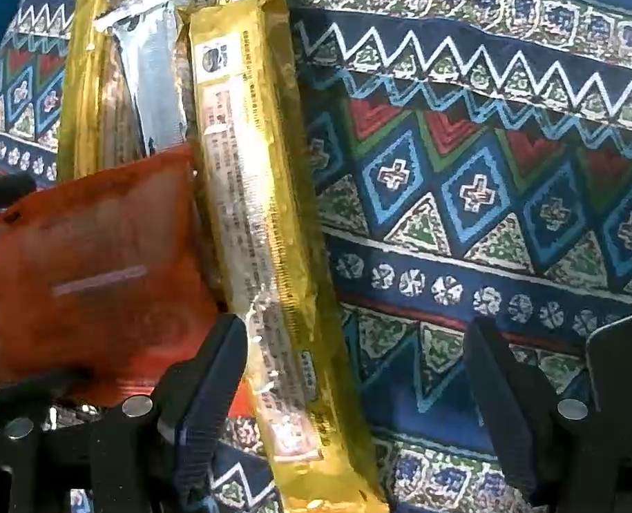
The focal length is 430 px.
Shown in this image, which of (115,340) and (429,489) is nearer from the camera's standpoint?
(115,340)

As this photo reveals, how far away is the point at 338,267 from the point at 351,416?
0.061 metres

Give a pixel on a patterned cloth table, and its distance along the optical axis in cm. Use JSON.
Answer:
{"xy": [578, 157], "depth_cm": 14.7}

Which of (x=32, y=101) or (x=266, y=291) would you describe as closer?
(x=266, y=291)

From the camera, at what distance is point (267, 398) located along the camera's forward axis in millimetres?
139

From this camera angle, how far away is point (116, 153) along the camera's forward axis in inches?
6.66

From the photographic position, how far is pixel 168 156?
5.60 inches

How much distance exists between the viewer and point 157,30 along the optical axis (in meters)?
0.147

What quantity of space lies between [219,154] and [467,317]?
0.111 metres

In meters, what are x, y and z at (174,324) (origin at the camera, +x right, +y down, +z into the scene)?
(-0.048, 0.024, 0.138)

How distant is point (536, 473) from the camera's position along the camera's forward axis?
0.061 meters

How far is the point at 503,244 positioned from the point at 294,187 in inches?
3.35

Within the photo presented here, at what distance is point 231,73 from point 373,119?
65mm

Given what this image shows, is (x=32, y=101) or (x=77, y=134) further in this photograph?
(x=32, y=101)

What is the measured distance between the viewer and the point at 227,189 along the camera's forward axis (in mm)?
139

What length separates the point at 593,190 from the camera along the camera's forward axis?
14.6 cm

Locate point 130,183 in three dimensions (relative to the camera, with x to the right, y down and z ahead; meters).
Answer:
(-0.066, -0.024, 0.138)

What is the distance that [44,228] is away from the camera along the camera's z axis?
5.23 inches

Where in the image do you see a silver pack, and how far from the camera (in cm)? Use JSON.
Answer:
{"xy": [150, 75], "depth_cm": 15.0}

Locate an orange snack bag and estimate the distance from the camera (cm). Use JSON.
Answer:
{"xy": [73, 269], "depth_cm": 13.2}
